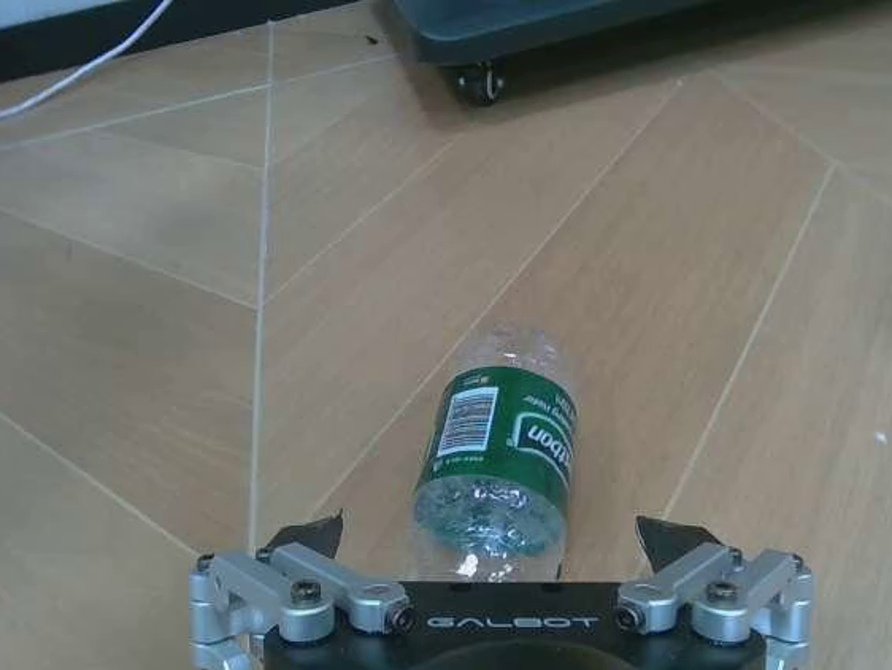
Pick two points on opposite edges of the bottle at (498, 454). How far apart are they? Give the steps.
Real size ≈ 5.6 cm
Edges: (427, 449), (572, 461)
Size in the image = sqrt((572 - 427)^2 + (461 - 449)^2) = 145 px
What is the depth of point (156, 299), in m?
0.43
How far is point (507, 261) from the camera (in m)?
0.40
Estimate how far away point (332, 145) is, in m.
0.55
